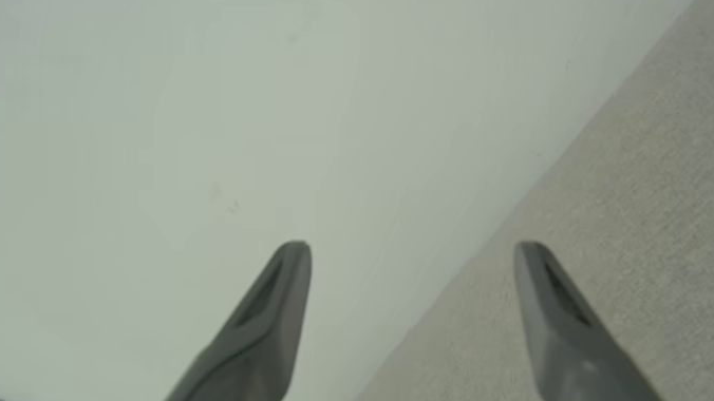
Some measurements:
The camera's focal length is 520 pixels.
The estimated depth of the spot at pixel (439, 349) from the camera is 17.2 inches.
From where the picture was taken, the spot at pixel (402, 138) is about 25.2 inches away.
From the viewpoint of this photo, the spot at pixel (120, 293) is 34.4 inches away.
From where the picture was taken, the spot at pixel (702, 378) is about 7.3 inches away.
